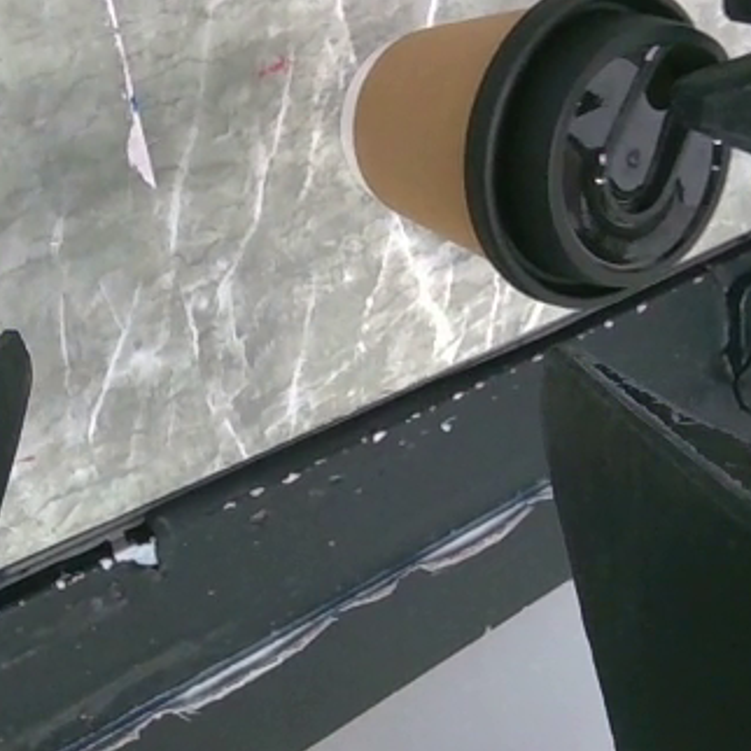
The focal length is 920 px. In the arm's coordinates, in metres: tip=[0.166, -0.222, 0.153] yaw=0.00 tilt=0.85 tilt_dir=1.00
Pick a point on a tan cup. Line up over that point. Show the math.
Tan cup: at (409, 96)
Where the gripper would land: (43, 229)
Gap right in the picture ≈ 0.097 m
Gap up in the picture ≈ 0.039 m
Picture right, in the arm's axes = (cos(yaw), sin(yaw)) = (cos(0.00), sin(0.00)) = (1.000, 0.000)
Picture up, in the arm's axes = (-sin(yaw), cos(yaw)) = (0.000, 1.000)
Move = gap right × picture right + gap up × picture up = 0.097 × (1.000, 0.000) + 0.039 × (0.000, 1.000) = (0.097, 0.039) m
Goal = tip + move = (0.166, -0.222) + (0.097, 0.039) = (0.263, -0.183) m
Distance to move = √(0.097² + 0.039²) = 0.105 m
Lined up to begin with (within 0.02 m)? 0.105 ≥ 0.02, so no
